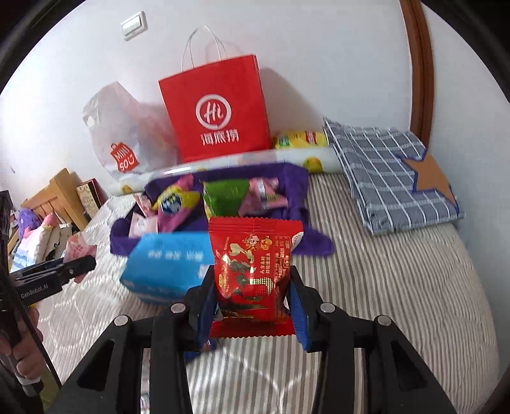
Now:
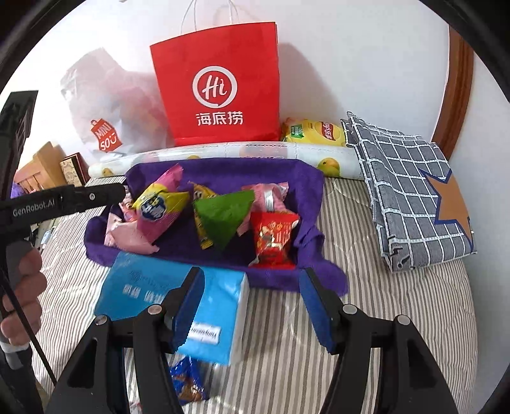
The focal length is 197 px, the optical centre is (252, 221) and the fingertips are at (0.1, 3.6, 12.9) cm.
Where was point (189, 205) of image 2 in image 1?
[200, 202]
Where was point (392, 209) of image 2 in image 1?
[365, 184]
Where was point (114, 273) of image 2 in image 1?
[140, 246]
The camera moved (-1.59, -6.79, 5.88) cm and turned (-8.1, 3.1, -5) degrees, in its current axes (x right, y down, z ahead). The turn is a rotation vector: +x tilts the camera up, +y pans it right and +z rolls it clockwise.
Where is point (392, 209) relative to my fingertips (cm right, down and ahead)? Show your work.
Match in image 1: (365, 184)
Lens distortion: too large to triangulate
Depth ≈ 21.9 cm
Right of the camera ≈ 19.3 cm
Down from the camera ≈ -1.7 cm
Offset = (right, down, depth) - fingertips = (19.3, -1.7, 21.9) - (0.1, 3.6, 12.9) = (19.2, -5.3, 9.0) cm
Would the fingertips close on that exact spot? no
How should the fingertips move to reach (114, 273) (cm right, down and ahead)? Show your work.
Match in image 1: (140, 246)
Lens distortion: too large to triangulate
Depth ≈ 16.9 cm
Right of the camera ≈ -14.9 cm
Down from the camera ≈ 5.6 cm
Offset = (right, down, depth) - fingertips = (-14.9, 5.6, 16.9) - (0.1, 3.6, 12.9) = (-15.0, 2.0, 4.0) cm
Would the fingertips close on that exact spot? no
